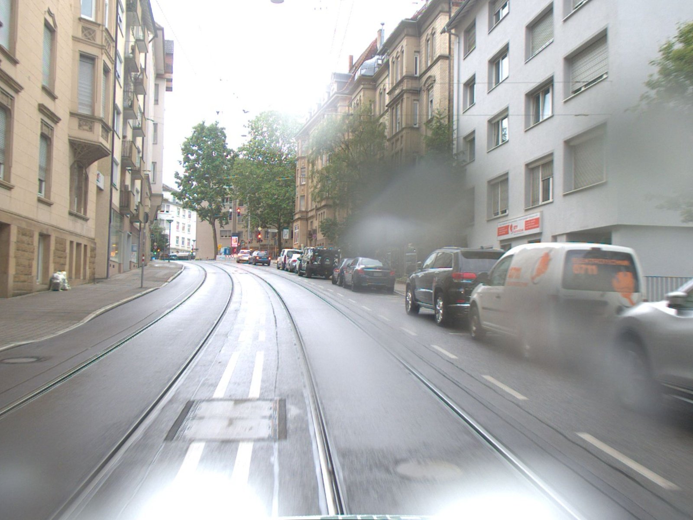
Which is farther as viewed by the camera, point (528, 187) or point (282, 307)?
point (528, 187)

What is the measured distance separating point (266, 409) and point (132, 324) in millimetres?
9946

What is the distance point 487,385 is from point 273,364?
3.21 metres

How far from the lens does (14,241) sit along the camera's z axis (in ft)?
67.3

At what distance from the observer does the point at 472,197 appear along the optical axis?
3769 centimetres

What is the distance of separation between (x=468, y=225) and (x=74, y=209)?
19910mm

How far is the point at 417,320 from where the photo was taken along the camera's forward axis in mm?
17354

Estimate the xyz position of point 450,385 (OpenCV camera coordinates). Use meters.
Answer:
(1.28, 1.47, 8.61)

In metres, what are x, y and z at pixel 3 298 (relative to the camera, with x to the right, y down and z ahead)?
(-9.99, 1.08, 20.28)

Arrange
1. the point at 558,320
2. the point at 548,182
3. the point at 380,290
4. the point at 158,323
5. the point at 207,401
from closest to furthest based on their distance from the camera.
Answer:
1. the point at 207,401
2. the point at 558,320
3. the point at 158,323
4. the point at 548,182
5. the point at 380,290

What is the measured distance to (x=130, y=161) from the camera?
1503 inches

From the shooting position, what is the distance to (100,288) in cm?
2801

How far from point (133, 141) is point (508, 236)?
25.5 m

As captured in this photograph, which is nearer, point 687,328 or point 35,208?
point 687,328

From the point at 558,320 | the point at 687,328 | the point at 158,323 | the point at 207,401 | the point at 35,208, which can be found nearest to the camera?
the point at 687,328

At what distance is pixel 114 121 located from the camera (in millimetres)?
34457

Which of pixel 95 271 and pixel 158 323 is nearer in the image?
pixel 158 323

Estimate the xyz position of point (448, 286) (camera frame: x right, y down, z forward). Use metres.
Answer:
(2.28, 0.55, 15.60)

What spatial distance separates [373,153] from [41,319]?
38.9 metres

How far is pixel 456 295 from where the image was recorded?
15.4m

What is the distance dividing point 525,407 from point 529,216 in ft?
74.2

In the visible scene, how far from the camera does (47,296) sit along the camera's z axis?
889 inches

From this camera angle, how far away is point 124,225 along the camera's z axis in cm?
3966
